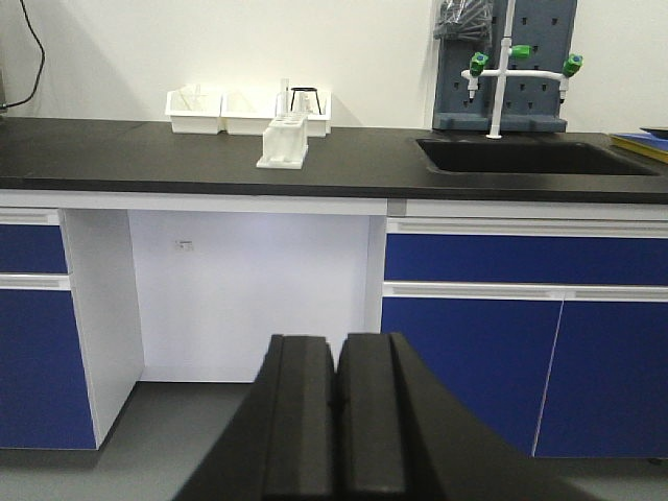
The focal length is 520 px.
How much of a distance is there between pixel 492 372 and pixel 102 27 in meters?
1.50

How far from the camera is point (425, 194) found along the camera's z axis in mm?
1022

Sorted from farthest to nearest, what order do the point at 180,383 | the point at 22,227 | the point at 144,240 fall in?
the point at 180,383 → the point at 144,240 → the point at 22,227

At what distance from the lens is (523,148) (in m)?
1.51

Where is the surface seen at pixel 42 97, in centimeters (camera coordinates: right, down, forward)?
(-94.6, -44.4, 168.7)

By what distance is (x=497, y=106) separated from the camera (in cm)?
154.2

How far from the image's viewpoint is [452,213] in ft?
3.43

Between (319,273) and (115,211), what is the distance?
0.56 meters

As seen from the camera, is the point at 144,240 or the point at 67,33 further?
the point at 67,33

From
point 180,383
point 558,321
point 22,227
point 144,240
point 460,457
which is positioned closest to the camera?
point 460,457

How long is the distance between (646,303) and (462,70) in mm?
875

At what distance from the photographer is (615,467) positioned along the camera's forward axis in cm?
132.8

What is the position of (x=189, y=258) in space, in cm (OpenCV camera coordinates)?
(-40.3, 6.7, 144.0)

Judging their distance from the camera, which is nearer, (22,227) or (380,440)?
(380,440)

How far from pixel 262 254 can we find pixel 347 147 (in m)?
0.37

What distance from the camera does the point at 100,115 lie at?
67.19 inches

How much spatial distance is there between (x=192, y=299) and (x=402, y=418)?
147.0 cm

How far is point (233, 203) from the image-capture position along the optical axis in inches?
40.54

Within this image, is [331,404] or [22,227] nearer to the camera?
[331,404]

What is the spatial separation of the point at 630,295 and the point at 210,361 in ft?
3.70

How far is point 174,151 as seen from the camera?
1.26 metres

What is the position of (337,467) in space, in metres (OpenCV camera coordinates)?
(0.000, 0.033, 0.075)

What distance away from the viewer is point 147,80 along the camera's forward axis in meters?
1.67
